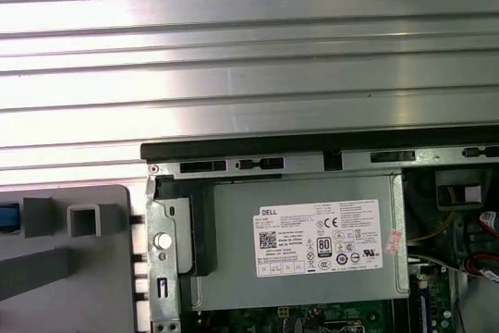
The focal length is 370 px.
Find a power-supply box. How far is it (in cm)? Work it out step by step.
Pixel: (298, 259)
Edges: (217, 245), (400, 234)
Apparent size = sqrt((400 - 217)**2 + (245 - 234)**2) = 183 px
Real size ~ 11.2 cm
Distance from the camera = focal length * real size / apparent size = 370 * 11.2 / 183 = 22.6 cm
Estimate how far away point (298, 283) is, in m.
0.221
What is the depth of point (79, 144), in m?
0.376
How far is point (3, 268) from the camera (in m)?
0.275
